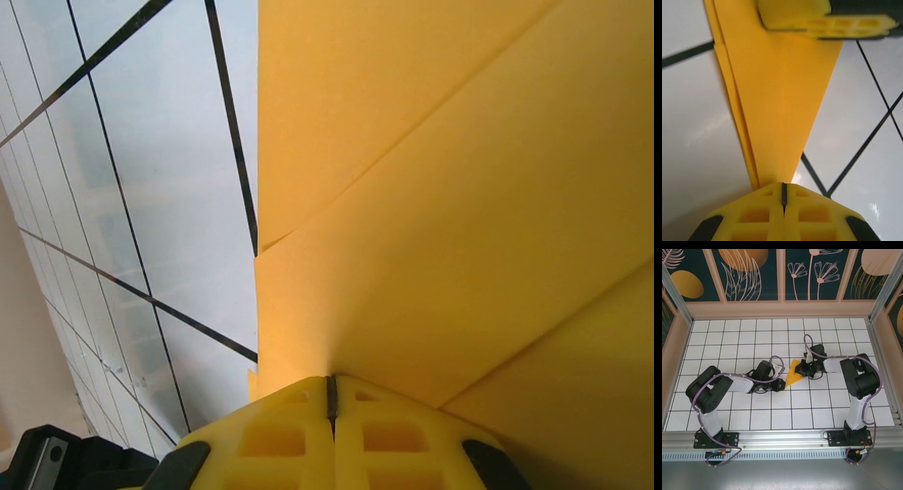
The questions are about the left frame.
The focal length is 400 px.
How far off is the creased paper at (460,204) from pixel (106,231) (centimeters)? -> ~20.1 cm
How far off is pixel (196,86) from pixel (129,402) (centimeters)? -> ~29.3 cm
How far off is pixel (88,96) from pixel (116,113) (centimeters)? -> ~3.0 cm
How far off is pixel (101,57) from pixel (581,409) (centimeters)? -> ~17.1 cm
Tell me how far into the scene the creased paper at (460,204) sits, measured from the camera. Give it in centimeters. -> Roughly 5.8 cm from the viewpoint.
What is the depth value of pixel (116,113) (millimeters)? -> 149 mm or so.
